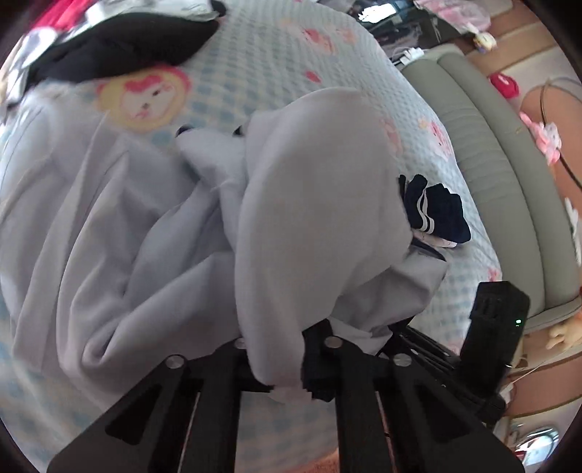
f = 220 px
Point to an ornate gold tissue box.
I can't spot any ornate gold tissue box.
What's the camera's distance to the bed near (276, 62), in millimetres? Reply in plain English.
The range from the camera to the bed near (276, 62) is 294 millimetres.
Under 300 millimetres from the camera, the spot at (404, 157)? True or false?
false
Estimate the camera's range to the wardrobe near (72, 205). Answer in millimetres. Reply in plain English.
The camera can't see the wardrobe from here.
